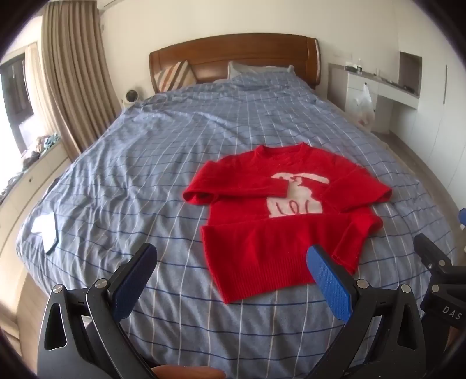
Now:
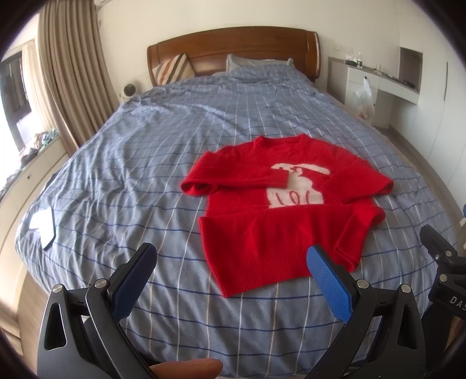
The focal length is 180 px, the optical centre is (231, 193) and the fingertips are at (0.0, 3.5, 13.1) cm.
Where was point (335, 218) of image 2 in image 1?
[334, 227]
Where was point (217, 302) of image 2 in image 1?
[218, 308]
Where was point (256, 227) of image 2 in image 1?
[256, 236]
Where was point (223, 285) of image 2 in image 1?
[224, 291]
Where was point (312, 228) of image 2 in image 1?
[311, 236]
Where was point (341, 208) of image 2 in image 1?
[339, 217]
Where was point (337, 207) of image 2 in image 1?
[335, 216]
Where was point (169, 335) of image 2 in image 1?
[171, 339]
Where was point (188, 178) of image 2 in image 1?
[189, 188]
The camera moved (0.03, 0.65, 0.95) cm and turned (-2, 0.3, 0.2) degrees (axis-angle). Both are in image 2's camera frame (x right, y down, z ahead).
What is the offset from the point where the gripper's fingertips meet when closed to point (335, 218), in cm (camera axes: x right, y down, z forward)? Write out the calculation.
In image 1: (334, 227)
Lens distortion: too large to triangulate
Depth by eye ≈ 26.7 cm
Right of the camera ≈ 17.8 cm
Down from the camera ≈ 4.2 cm
From the fingertips = (right, down, depth) - fingertips = (17.8, 4.2, 26.7) - (0.0, 3.5, 13.1) = (17.8, 0.7, 13.6) cm
Would the fingertips close on that exact spot? no
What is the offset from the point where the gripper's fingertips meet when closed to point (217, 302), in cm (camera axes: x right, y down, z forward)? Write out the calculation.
In image 1: (218, 308)
Lens distortion: too large to triangulate
Depth by eye ≈ 22.4 cm
Right of the camera ≈ -2.0 cm
Down from the camera ≈ 15.7 cm
From the fingertips = (right, down, depth) - fingertips = (-2.0, 15.7, 22.4) - (0.0, 3.5, 13.1) = (-2.0, 12.2, 9.3) cm
Would the fingertips close on that exact spot? no
